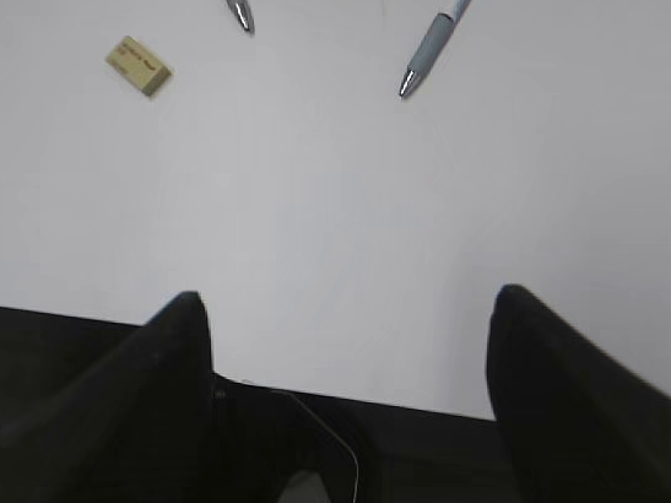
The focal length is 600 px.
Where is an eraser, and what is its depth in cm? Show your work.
Pixel: (131, 59)
Edge pixels: (116, 45), (161, 85)
Apparent size = √((161 − 116)² + (85 − 45)²) = 60 px
Physical size ≈ 3.5 cm
Distance from the camera = focal length × physical size / apparent size = 600 × 3.5 / 60 = 35.0 cm
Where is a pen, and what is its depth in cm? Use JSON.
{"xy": [426, 53], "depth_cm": 35.5}
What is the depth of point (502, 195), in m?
0.348
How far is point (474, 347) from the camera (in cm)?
33.5
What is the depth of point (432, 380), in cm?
33.4
